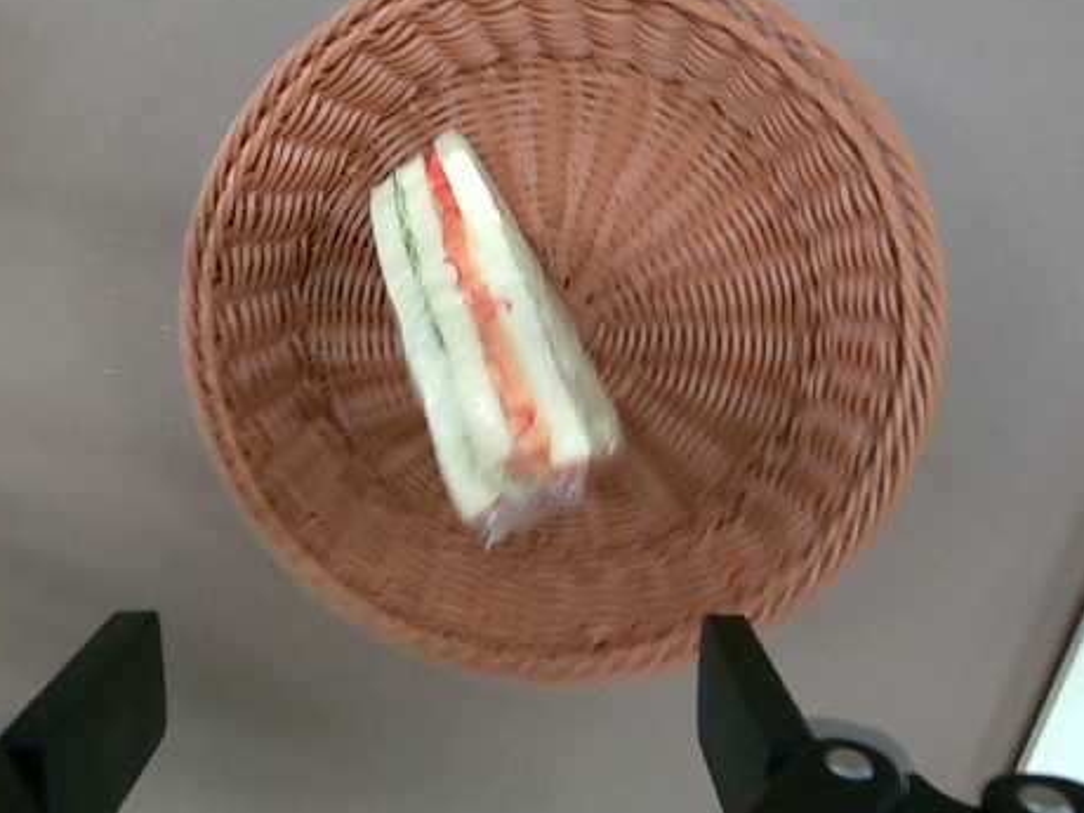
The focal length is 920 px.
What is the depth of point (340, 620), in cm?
45.0
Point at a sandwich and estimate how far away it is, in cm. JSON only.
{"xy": [481, 345], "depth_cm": 30.7}
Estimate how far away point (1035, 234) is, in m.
0.382
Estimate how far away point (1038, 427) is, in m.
0.401
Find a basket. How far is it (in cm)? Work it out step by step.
Pixel: (783, 206)
Opposite edges: (301, 45), (829, 573)
Size in pixels = sqrt((829 - 301)^2 + (573 - 45)^2) = 747 px
Physical size ≈ 28.6 cm
Distance from the camera = focal length * physical size / size in pixels = 920 * 28.6 / 747 = 35.2 cm
